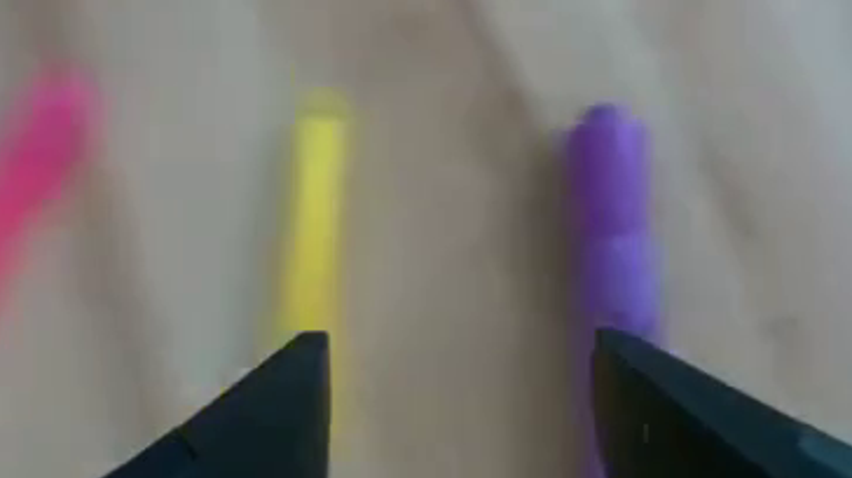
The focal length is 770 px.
If a tool sits on the right side of the pink marker seen at (40, 148) in the camera's view and pushes it sideways, will the pink marker seen at (40, 148) move away from the gripper?
Answer:
Yes.
Would choosing the purple marker seen at (607, 139) be an error if the request was for whichever of the purple marker seen at (607, 139) and the yellow marker seen at (321, 132) is further left in the image?
Answer:
Yes.
Which one, the purple marker seen at (607, 139) or the pink marker seen at (40, 148), is not the leftmost of the two?
Answer:
The purple marker.
